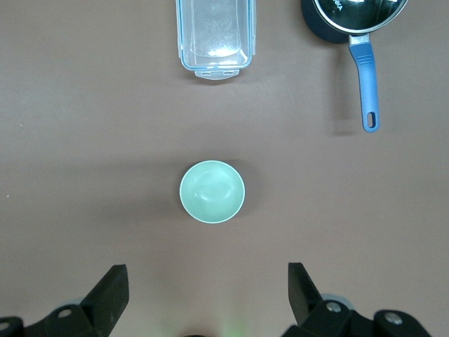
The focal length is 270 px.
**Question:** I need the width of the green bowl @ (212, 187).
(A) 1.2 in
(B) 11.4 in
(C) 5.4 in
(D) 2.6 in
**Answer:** C

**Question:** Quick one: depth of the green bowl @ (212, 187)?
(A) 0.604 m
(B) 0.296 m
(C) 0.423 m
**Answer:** A

